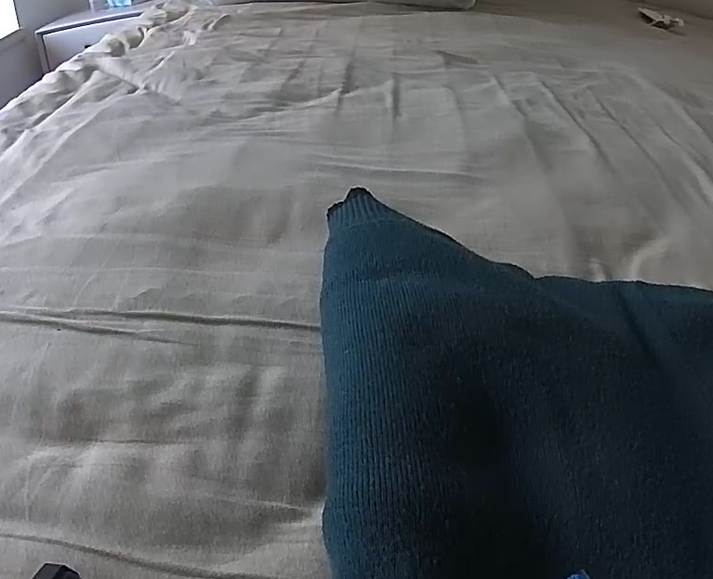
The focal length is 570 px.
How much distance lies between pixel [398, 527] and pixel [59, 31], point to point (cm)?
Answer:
about 176.6 centimeters
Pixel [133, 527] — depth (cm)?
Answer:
about 17.9 centimeters
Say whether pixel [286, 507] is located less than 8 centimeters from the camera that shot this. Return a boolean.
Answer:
false
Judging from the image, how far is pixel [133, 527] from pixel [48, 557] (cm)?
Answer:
about 3.4 centimeters
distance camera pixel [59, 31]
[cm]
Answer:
about 143.3 centimeters
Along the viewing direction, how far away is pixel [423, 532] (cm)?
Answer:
about 15.7 centimeters
